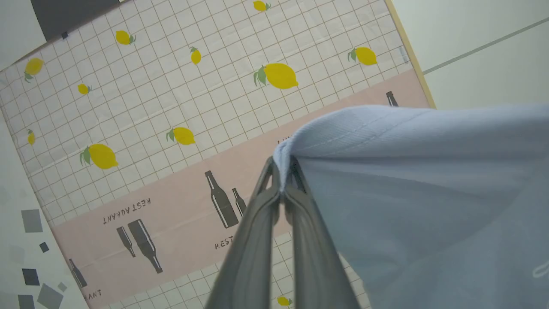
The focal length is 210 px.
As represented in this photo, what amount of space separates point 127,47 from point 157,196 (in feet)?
1.17

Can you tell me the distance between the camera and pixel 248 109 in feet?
1.59

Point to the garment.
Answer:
(407, 193)

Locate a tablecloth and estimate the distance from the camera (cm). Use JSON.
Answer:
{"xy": [171, 86], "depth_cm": 48.2}

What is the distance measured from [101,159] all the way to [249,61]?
42.6 cm

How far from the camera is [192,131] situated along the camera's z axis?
488mm

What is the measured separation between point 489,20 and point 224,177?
2.639 feet

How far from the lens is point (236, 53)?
47.7 centimetres

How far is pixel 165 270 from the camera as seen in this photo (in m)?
0.46

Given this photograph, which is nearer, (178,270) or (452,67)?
(178,270)

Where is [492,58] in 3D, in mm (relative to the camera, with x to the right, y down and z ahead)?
(582, -234, 520)

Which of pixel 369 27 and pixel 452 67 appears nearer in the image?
pixel 369 27

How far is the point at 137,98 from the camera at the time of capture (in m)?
0.48

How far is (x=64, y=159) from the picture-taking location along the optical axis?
497 mm

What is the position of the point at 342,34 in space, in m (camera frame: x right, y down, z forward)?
(0.158, -0.257, 0.475)

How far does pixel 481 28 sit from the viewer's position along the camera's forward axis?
52.0 centimetres

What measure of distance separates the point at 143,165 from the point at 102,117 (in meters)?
0.15

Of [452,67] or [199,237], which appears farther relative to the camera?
[452,67]

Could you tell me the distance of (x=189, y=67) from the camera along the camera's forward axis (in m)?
0.48
